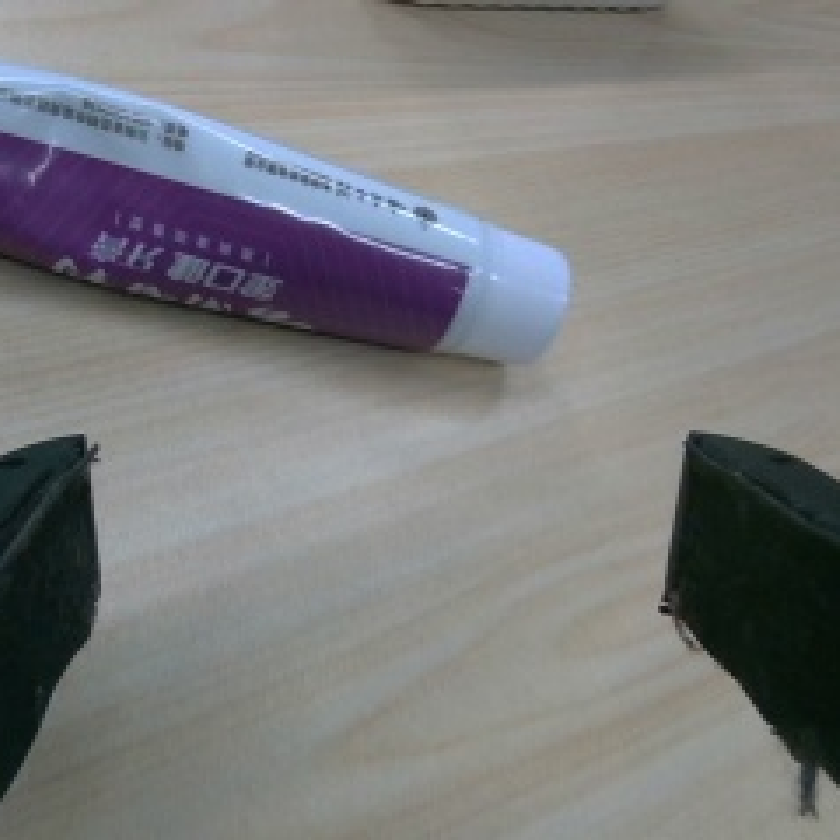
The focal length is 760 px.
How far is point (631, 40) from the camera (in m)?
0.276
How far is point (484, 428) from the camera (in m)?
0.167
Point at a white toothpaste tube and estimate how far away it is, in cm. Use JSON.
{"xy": [29, 162], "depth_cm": 13.9}
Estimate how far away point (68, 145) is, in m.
0.140
